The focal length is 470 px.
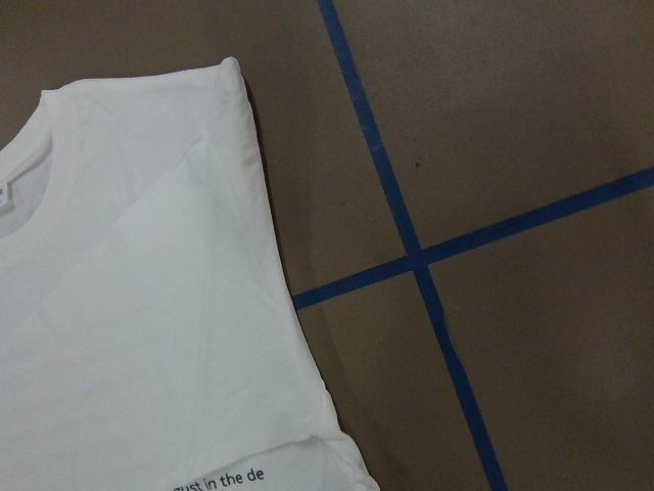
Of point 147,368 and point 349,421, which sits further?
point 147,368

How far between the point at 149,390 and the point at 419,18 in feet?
1.069

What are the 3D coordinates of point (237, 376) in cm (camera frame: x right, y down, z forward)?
(-6.4, 9.4, 33.3)

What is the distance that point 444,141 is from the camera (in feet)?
0.981

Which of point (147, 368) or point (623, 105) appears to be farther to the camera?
point (147, 368)

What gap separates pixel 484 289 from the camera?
29.0 centimetres

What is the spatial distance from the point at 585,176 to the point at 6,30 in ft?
1.572

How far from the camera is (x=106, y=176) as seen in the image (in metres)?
0.376

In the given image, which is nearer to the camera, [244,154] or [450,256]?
[450,256]

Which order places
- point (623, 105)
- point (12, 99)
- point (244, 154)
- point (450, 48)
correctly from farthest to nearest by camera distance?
1. point (12, 99)
2. point (244, 154)
3. point (450, 48)
4. point (623, 105)

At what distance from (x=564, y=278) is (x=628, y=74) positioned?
0.400 ft

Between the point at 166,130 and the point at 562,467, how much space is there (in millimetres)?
349

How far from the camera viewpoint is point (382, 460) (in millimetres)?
307

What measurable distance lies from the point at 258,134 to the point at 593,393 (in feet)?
0.884

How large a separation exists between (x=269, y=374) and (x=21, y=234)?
0.839ft

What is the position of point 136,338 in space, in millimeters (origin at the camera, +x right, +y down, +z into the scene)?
(-147, 72, 363)

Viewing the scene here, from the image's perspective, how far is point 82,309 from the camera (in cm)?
38.1

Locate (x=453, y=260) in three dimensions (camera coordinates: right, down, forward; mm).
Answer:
(78, 10, 296)

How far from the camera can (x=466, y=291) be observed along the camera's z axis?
0.294 m

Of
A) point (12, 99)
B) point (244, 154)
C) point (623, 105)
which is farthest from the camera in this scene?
point (12, 99)

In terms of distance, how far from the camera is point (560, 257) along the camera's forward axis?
0.278 m

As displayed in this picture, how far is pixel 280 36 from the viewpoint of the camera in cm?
33.4

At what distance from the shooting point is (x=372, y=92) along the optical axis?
313 mm
